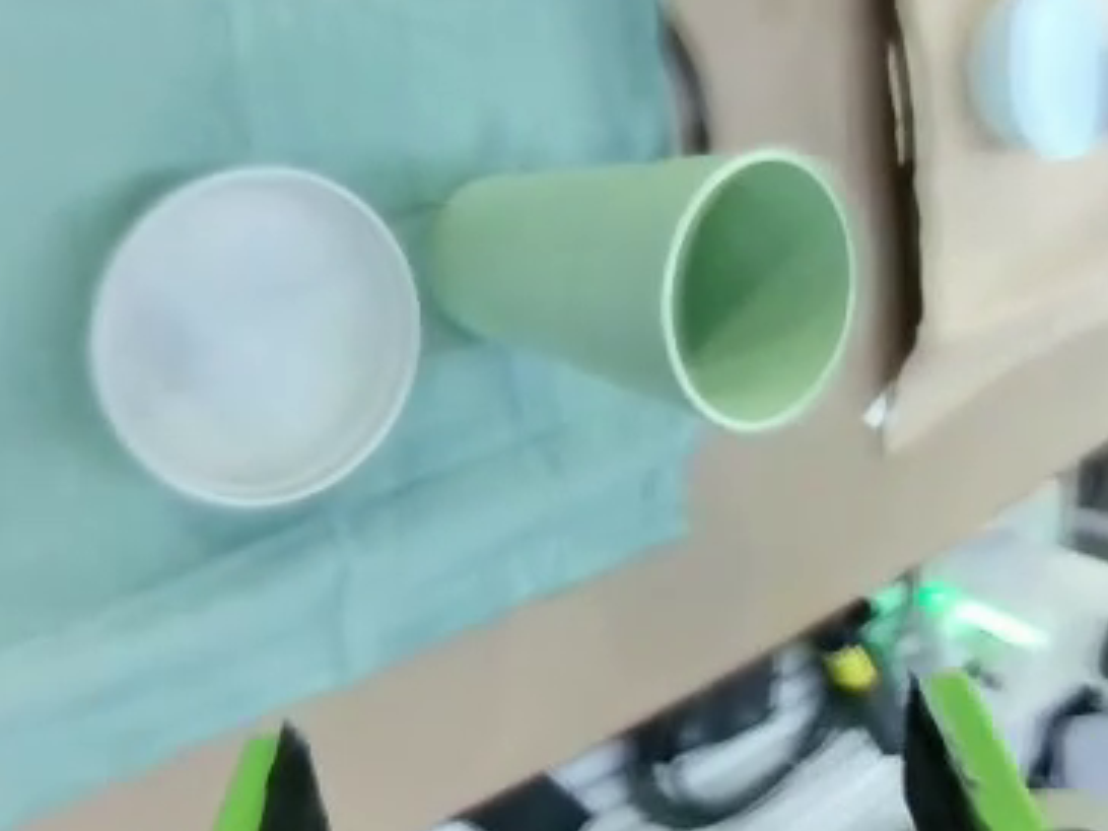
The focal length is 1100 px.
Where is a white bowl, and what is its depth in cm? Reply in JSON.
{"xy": [254, 345], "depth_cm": 39.8}
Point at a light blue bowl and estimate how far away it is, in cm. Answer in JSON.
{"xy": [1051, 71], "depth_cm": 62.9}
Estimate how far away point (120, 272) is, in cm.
36.4
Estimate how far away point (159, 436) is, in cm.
37.7
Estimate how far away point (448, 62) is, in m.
0.462
